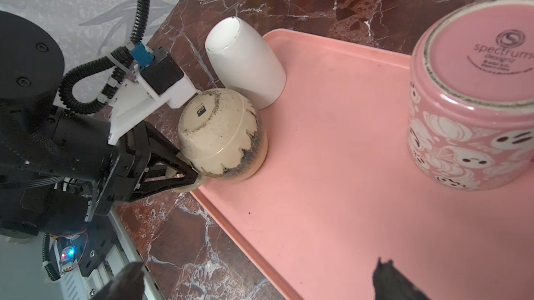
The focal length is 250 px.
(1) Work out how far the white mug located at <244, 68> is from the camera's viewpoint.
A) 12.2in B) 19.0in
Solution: A)
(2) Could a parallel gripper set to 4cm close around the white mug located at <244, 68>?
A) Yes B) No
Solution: B)
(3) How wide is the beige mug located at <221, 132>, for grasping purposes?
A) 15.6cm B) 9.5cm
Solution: B)
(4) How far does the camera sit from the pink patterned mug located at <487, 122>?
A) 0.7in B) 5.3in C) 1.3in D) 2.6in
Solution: B)
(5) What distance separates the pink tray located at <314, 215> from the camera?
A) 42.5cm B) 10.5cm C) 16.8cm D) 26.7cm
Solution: D)
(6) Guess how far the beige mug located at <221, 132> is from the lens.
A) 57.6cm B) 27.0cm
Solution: B)
